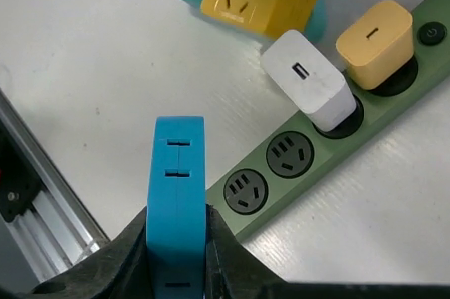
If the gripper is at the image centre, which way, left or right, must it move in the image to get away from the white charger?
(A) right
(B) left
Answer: (B) left
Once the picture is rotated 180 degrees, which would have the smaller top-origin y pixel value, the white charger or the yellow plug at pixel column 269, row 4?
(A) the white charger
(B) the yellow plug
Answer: (A) the white charger
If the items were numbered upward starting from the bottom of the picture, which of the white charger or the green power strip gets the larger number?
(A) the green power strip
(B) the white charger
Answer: (B) the white charger
